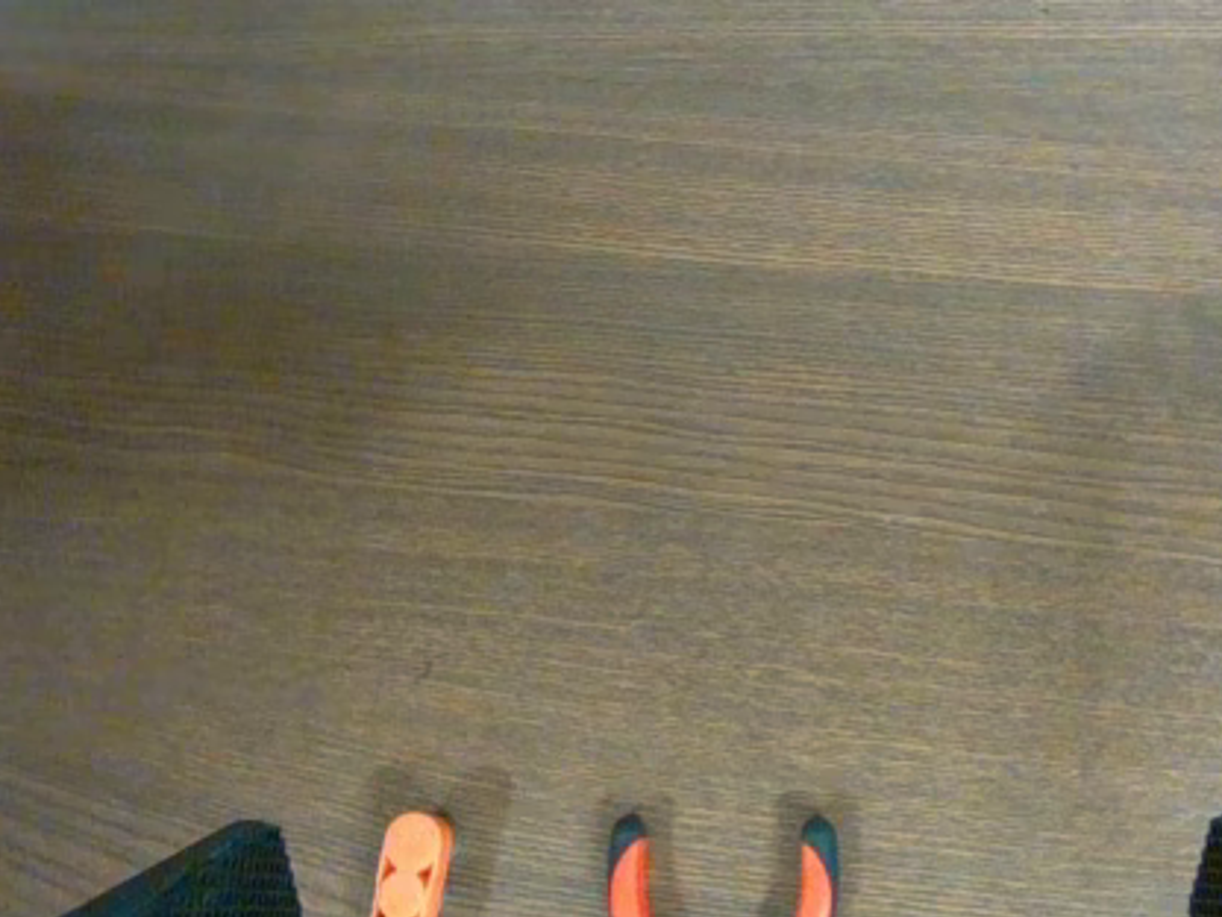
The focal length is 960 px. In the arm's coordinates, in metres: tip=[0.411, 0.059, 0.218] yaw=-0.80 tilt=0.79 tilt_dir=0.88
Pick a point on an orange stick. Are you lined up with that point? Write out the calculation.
Orange stick: at (418, 839)
Where the gripper would land, going straight down: (825, 862)
Offset right in the picture ≈ -0.129 m
Offset up in the picture ≈ 0.005 m
Picture right, in the arm's axes = (cos(yaw), sin(yaw)) = (cos(-0.80), sin(-0.80)) = (0.697, -0.717)
Picture up, in the arm's axes = (-sin(yaw), cos(yaw)) = (0.717, 0.697)
Move = offset right × picture right + offset up × picture up = -0.129 × (0.697, -0.717) + 0.005 × (0.717, 0.697) = (-0.086, 0.096) m
Target = tip + move = (0.411, 0.059) + (-0.086, 0.096) = (0.325, 0.155) m
Distance to move = √((-0.086)² + 0.096²) = 0.129 m
Lined up (within 0.02 m)? 0.129 ≥ 0.02, so no
